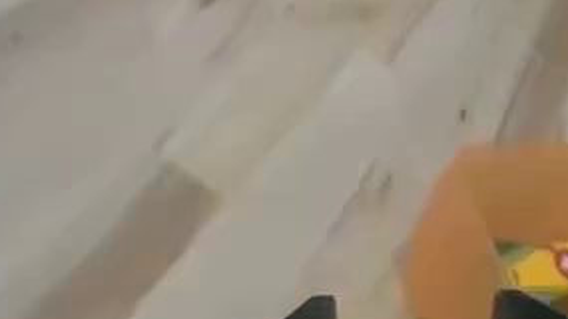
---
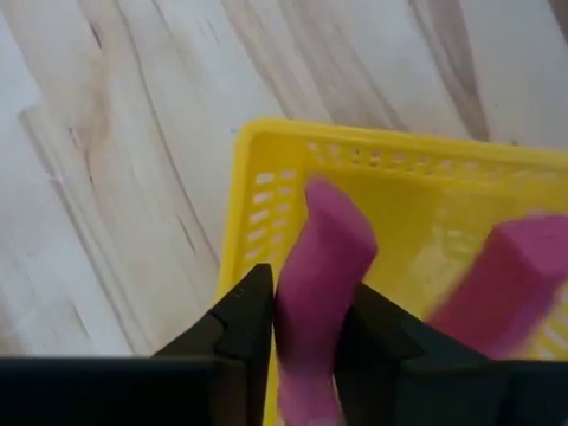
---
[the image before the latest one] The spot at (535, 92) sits 42.3cm from the camera.
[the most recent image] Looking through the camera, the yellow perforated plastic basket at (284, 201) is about 16.1cm away.
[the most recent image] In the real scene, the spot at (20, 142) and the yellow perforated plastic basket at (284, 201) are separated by 15.6cm, point to point.
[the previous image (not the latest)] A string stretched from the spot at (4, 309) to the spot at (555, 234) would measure 26.2cm.
